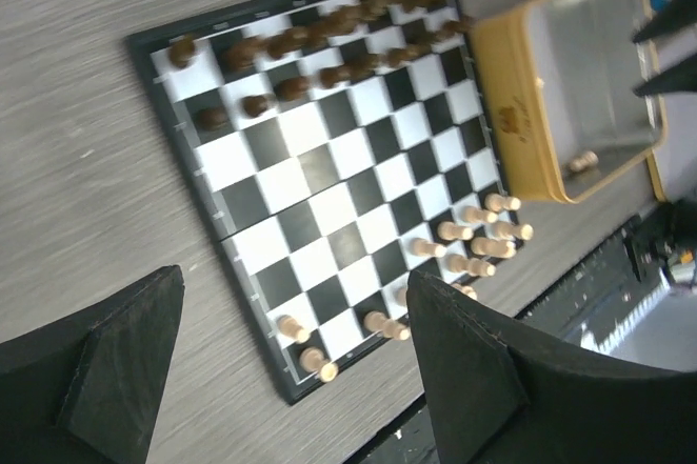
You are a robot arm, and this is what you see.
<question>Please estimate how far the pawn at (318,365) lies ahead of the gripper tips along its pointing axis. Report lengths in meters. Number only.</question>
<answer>0.050</answer>
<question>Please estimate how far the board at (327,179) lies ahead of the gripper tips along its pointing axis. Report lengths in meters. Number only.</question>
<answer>0.166</answer>
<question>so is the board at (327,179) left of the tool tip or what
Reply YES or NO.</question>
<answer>NO</answer>
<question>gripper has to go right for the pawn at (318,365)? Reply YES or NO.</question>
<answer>YES</answer>
